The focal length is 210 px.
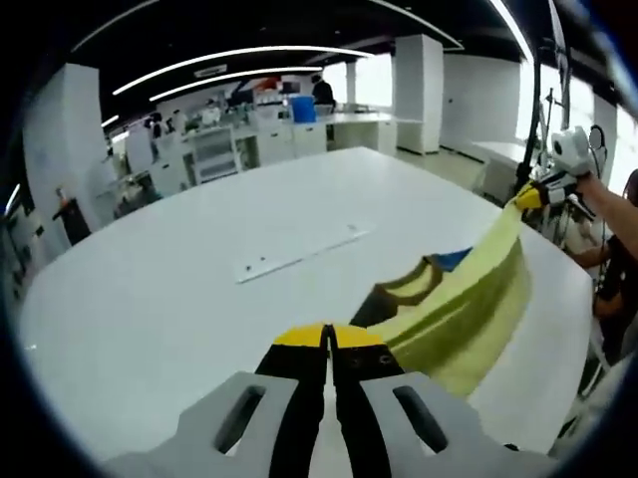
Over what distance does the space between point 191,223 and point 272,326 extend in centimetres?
40.9

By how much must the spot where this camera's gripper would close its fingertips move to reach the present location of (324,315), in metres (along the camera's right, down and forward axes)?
(-0.002, 0.061, 0.158)

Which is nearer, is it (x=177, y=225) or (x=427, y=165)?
(x=177, y=225)

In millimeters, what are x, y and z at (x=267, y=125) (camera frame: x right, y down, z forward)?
(-610, -1114, 1885)

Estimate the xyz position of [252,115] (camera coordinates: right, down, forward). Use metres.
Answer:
(-0.790, -1.271, 1.869)

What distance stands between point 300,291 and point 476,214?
496 mm

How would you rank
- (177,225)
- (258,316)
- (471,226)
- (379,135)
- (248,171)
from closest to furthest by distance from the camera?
1. (258,316)
2. (471,226)
3. (177,225)
4. (248,171)
5. (379,135)

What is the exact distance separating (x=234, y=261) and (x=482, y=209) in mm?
657

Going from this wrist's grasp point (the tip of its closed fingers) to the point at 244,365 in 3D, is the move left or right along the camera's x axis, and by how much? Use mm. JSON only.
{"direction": "left", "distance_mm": 103}

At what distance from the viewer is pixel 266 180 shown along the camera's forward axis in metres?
0.70

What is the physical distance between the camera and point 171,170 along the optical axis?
1559 mm

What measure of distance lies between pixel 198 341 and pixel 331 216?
0.37 meters

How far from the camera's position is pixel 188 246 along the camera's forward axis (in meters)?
0.42

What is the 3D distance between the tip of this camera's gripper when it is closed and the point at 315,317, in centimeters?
16.8

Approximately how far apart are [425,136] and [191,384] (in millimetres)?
4361

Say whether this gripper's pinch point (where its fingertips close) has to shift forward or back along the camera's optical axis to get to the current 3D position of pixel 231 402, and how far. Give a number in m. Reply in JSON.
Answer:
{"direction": "back", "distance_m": 0.080}

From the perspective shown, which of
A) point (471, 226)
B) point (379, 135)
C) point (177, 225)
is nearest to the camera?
point (471, 226)

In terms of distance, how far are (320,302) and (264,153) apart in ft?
6.74

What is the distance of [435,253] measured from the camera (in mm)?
369

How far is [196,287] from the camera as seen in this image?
32.1cm

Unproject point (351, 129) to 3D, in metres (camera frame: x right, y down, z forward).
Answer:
(0.368, -1.644, 2.992)

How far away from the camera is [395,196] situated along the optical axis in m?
0.56

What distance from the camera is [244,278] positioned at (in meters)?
0.34

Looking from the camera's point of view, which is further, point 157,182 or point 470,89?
point 470,89

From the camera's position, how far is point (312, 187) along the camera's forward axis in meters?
0.62

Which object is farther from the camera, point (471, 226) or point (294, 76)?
point (294, 76)

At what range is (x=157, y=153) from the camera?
1.49 m
